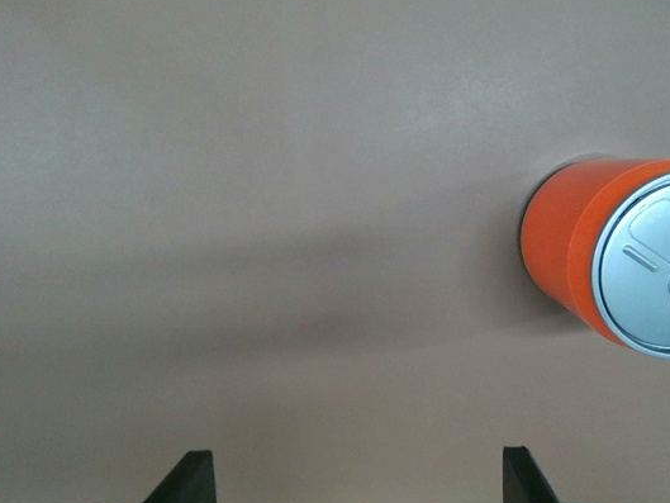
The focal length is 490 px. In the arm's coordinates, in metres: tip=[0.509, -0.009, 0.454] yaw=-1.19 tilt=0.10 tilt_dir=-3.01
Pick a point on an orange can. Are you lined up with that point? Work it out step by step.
Orange can: at (663, 252)
Where the gripper would land: (389, 245)
Error right in the image ≈ 0.230 m
Error up in the image ≈ 0.025 m
Image right, in the arm's axes = (cos(yaw), sin(yaw)) = (cos(-1.19), sin(-1.19)) = (0.372, -0.928)
Image up, in the arm's axes = (-sin(yaw), cos(yaw)) = (0.928, 0.372)
Move = error right × image right + error up × image up = 0.230 × (0.372, -0.928) + 0.025 × (0.928, 0.372) = (0.109, -0.204) m
Goal = tip + move = (0.509, -0.009) + (0.109, -0.204) = (0.618, -0.213) m
Length of the move = √(0.109² + (-0.204)²) = 0.231 m
Lined up (within 0.02 m)? 0.231 ≥ 0.02, so no
